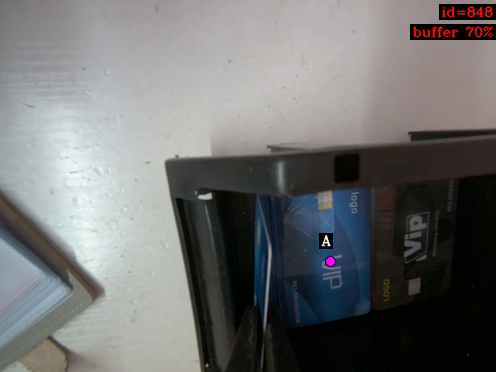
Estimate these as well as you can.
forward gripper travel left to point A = 3.5 cm.
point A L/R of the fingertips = Right.
